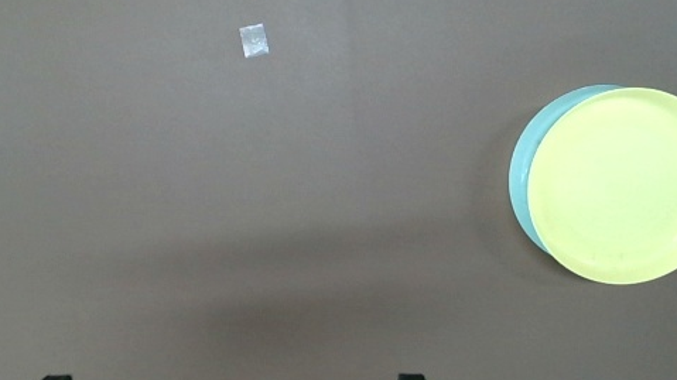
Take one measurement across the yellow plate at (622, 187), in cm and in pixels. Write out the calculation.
Actual size ≈ 18.0 cm
Opposite edges: (622, 89), (622, 283)
Size in pixels = 283 − 89 = 194 px
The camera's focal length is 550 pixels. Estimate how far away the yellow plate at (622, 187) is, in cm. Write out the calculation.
Depth = focal length × actual size ÷ size in pixels = 550 × 18.0 ÷ 194 = 51.0 cm
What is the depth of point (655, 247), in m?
0.513
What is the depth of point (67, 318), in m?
0.575
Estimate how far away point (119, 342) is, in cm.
57.5
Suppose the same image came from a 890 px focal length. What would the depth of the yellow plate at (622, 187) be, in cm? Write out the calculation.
Depth = focal length × actual size ÷ size in pixels = 890 × 18.0 ÷ 194 = 82.6 cm
